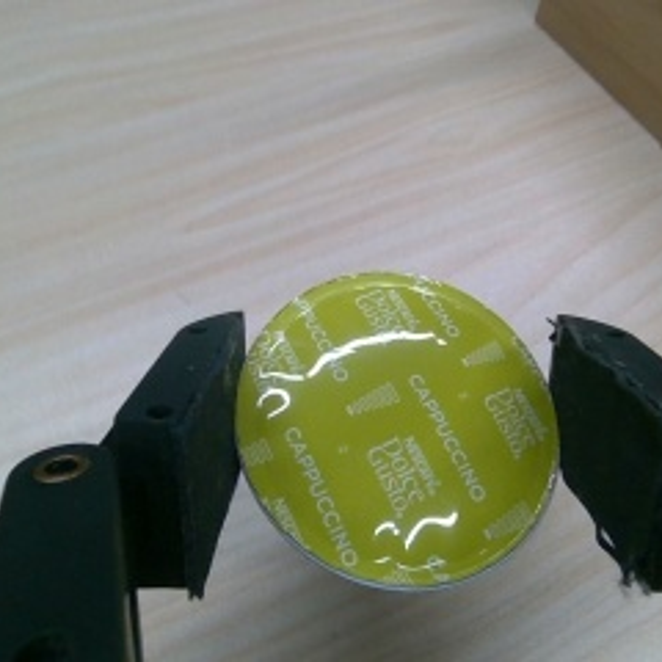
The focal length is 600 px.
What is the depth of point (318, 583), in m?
0.139
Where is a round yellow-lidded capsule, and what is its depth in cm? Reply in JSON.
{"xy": [395, 420], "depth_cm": 8.2}
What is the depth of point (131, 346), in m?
0.171
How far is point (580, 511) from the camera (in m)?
0.149
